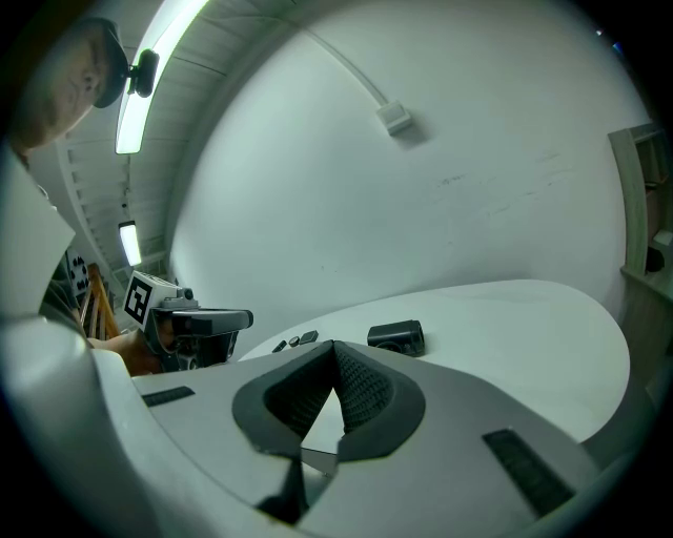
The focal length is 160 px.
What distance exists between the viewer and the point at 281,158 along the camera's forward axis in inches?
24.79

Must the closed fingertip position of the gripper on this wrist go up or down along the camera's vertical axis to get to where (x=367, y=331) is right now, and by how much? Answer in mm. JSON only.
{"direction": "down", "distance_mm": 154}

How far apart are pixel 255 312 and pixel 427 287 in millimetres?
1153

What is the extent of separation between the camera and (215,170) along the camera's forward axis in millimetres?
860

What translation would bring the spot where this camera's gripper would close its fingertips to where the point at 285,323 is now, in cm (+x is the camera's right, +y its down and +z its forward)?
(-33.2, 31.9, 86.9)

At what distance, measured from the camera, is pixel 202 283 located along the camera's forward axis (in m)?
1.507

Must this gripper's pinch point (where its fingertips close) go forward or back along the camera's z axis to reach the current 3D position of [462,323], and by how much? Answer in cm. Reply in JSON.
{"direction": "forward", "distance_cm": 20.1}

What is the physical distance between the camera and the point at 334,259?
26.61 inches

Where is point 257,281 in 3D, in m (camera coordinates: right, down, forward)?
(-0.522, 0.097, 0.966)

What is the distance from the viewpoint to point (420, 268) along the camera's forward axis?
1.768 feet

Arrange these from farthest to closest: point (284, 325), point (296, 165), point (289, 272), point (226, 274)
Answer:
point (226, 274) > point (284, 325) > point (289, 272) > point (296, 165)

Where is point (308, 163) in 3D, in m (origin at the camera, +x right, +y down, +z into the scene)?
(-0.120, -0.428, 0.587)

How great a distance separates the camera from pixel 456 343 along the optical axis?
0.886 feet

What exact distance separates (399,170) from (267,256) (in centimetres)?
76.0

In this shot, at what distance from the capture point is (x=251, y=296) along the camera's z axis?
105.6 centimetres

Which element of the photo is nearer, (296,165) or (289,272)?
(296,165)

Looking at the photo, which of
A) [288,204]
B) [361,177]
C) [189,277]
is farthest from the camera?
[189,277]

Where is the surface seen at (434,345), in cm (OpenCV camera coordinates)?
(21.7, 17.6, 30.0)

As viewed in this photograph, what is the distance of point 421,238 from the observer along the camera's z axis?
0.507 metres

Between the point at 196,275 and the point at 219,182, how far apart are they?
4.372 ft

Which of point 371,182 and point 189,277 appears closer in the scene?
point 371,182

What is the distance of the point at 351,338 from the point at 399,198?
1.618 feet

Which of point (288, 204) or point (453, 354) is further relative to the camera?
point (288, 204)

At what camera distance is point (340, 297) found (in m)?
0.726

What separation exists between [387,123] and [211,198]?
1232 mm

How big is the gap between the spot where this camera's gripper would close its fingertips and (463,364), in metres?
0.293

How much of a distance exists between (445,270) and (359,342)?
38.6 cm
